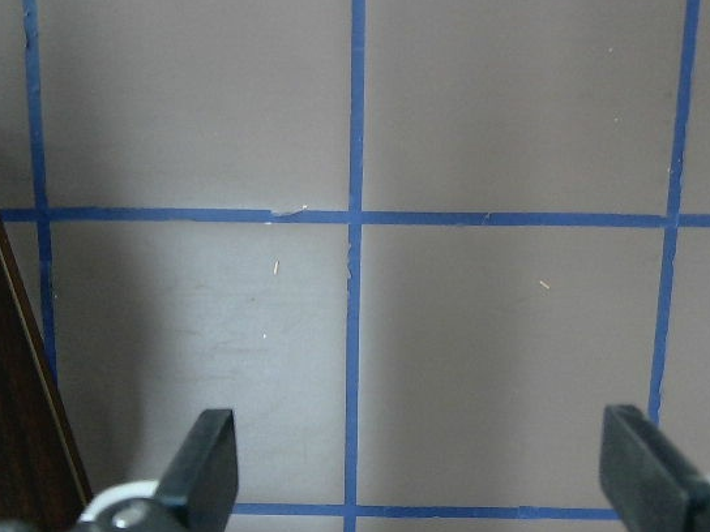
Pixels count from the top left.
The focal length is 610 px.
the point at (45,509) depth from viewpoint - 436 mm
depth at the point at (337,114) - 447 mm
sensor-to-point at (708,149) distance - 439 mm
